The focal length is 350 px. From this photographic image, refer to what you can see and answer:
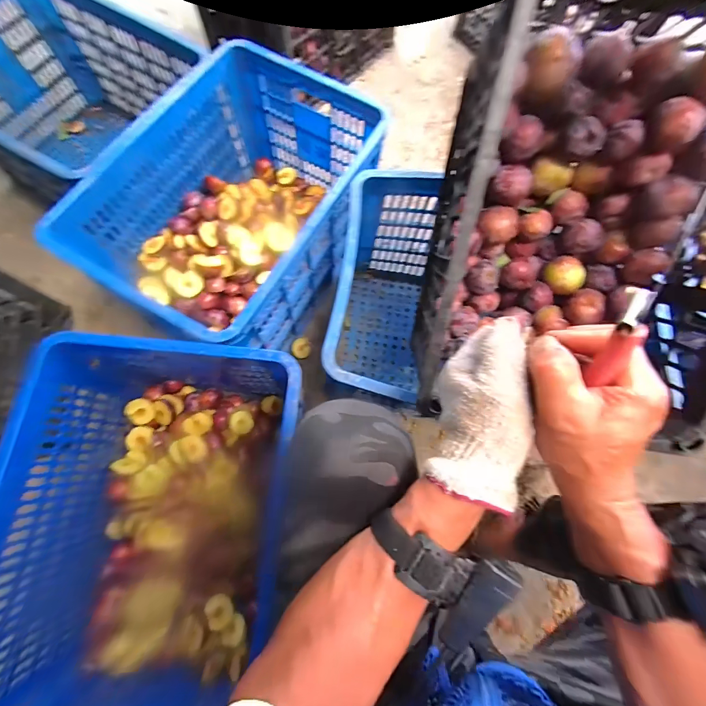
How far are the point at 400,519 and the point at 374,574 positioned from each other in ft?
0.14

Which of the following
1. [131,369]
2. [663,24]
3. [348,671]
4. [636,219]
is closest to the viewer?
[348,671]

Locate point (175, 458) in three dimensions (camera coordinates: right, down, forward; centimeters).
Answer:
(-32.9, 19.6, 64.1)

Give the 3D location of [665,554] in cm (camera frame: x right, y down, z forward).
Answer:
(19.7, 12.7, 21.7)

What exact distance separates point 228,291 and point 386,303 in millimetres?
372

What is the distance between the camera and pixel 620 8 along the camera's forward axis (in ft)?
1.25

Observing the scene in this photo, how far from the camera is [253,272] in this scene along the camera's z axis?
2.392 ft

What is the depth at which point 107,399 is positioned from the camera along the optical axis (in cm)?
60.4

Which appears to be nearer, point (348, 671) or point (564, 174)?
point (348, 671)

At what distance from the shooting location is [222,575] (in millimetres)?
648

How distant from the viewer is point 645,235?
1.631 ft

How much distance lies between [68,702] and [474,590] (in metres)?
0.67

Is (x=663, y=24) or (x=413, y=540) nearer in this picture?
(x=413, y=540)

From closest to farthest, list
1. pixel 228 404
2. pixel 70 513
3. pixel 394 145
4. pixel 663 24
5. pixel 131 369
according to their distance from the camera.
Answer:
1. pixel 663 24
2. pixel 70 513
3. pixel 131 369
4. pixel 228 404
5. pixel 394 145

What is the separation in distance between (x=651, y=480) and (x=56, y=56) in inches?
72.45

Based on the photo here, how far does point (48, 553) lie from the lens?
19.98 inches

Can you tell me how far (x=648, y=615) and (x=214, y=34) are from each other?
1419mm

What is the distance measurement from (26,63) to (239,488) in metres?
1.19

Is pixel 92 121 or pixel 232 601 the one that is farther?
pixel 92 121

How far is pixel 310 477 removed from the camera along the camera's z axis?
0.27 metres

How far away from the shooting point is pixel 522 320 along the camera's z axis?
1.879 ft

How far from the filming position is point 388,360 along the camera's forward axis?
2.716 ft

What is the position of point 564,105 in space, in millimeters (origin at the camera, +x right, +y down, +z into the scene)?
(279, -326, 455)
